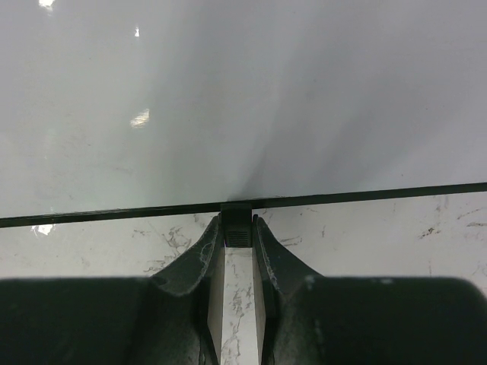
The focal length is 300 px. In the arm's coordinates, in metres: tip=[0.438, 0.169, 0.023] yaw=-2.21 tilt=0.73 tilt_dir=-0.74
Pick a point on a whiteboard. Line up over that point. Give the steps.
Whiteboard: pixel (144, 103)
Spot straight below the gripper: (238, 224)
Gap right in the picture ≈ -0.045 m
Gap up in the picture ≈ 0.061 m
Picture right, in the arm's axes = (cos(yaw), sin(yaw)) = (cos(-2.21), sin(-2.21)) = (-0.597, -0.803)
Picture up, in the arm's axes = (-sin(yaw), cos(yaw)) = (0.803, -0.597)
Move = gap right × picture right + gap up × picture up = -0.045 × (-0.597, -0.803) + 0.061 × (0.803, -0.597) = (0.076, 0.000) m
New position = tip + move = (0.438, 0.169) + (0.076, 0.000) = (0.514, 0.169) m
Length of the move = √(0.076² + 0.000²) = 0.076 m
Already lined up (within 0.02 m)? 0.076 ≥ 0.02, so no
